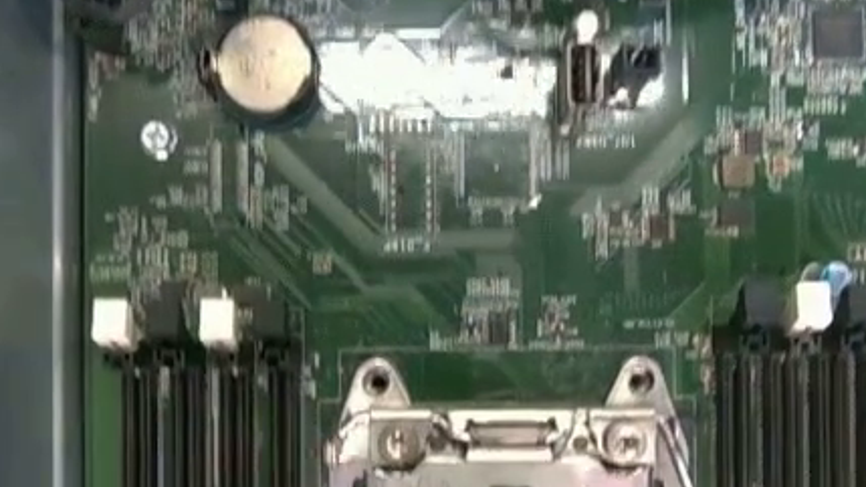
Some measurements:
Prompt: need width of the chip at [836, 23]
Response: 0.4 inches.

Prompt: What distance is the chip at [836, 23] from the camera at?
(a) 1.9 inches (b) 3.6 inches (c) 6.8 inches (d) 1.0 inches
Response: c

